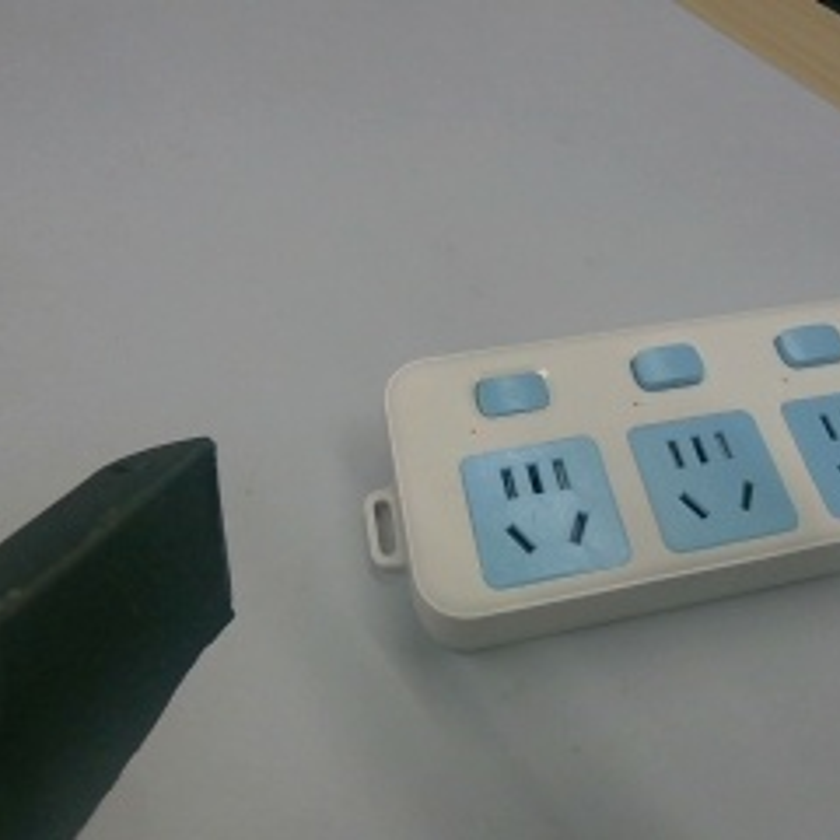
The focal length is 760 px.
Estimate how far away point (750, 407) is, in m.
0.195
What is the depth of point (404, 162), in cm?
28.1
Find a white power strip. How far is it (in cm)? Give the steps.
Location: (687, 463)
Edges: (669, 327), (725, 594)
Span in pixels = √((725 − 669)² + (594 − 327)²) = 273 px
Actual span ≈ 7.1 cm
Depth = focal length × actual span / span in pixels = 760 × 7.1 / 273 = 19.8 cm
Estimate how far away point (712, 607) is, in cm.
19.7
